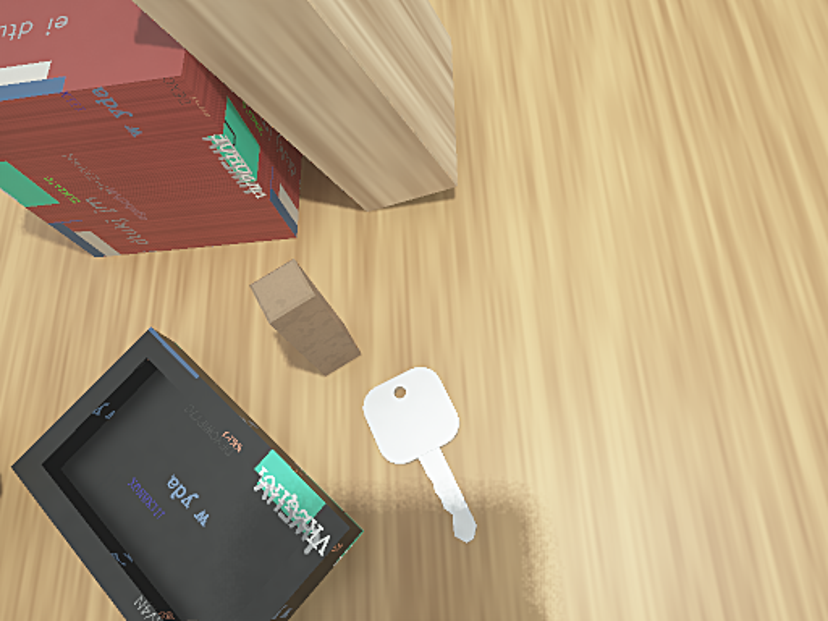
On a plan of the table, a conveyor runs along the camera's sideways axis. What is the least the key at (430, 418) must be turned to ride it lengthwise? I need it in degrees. 65°
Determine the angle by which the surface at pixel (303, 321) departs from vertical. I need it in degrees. 0°
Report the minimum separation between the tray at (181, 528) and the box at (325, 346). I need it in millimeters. 26 mm
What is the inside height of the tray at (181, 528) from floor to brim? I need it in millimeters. 9 mm
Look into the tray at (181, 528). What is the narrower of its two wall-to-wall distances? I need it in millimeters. 45 mm
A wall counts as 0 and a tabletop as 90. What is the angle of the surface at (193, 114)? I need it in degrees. 0°
